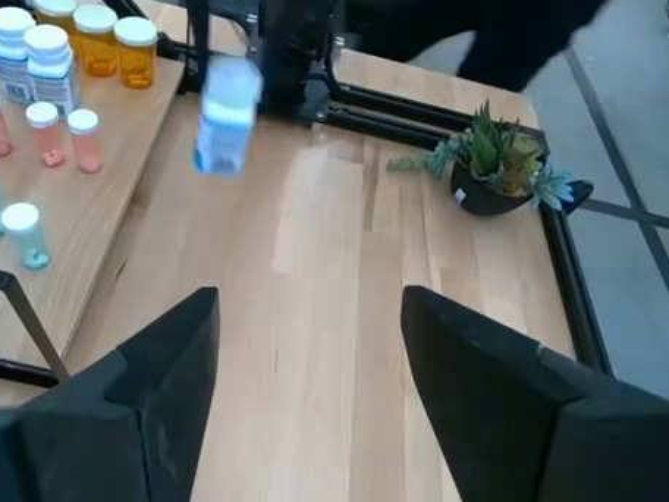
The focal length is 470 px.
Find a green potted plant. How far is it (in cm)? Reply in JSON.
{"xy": [505, 176], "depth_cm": 52.3}
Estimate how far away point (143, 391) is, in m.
0.06
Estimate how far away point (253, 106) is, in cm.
33.2
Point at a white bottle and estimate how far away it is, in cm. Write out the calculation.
Pixel: (9, 19)
Edge pixels: (11, 8), (11, 99)
Apparent span = 99 − 8 = 91 px
Physical span ≈ 8.8 cm
Depth = focal length × physical span ÷ apparent span = 470 × 8.8 ÷ 91 = 45.5 cm
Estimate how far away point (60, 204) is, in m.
0.44
